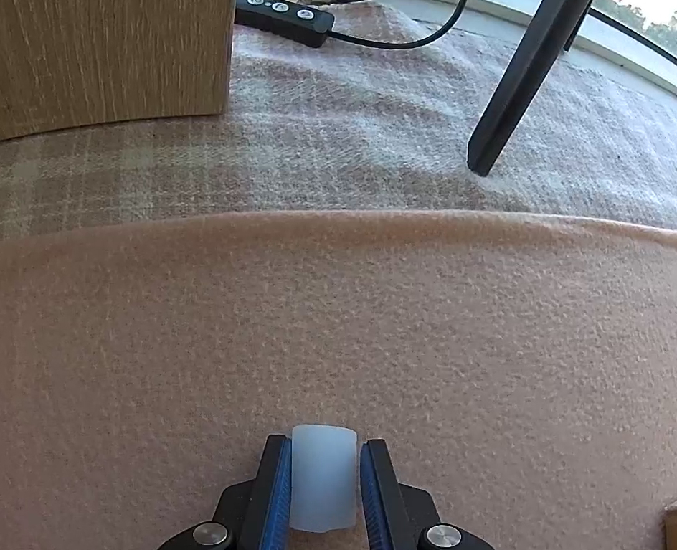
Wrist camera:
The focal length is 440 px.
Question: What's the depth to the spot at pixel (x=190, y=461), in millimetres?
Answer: 112 millimetres

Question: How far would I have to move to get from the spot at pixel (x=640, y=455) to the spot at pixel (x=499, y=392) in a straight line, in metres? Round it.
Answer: 0.08 metres

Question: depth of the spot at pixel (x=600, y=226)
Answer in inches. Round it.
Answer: 7 inches

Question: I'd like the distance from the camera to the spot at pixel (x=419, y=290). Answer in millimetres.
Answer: 151 millimetres

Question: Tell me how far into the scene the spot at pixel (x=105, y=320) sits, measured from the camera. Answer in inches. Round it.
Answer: 5 inches

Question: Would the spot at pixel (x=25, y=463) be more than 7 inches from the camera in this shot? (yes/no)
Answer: No

